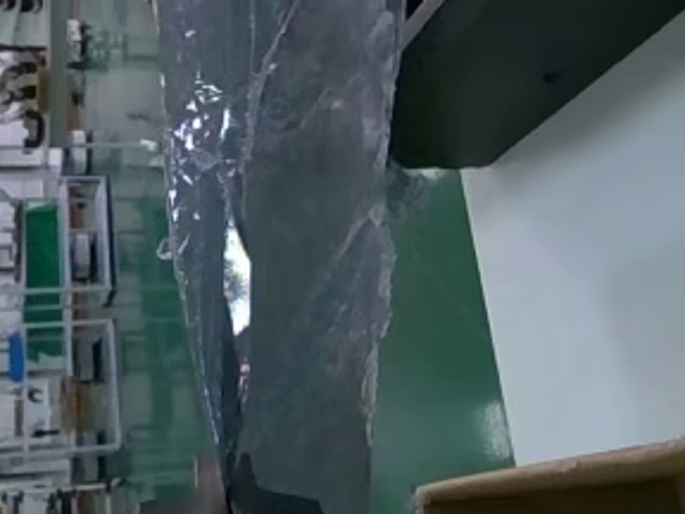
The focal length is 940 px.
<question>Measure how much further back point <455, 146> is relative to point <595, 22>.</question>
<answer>0.14 m</answer>
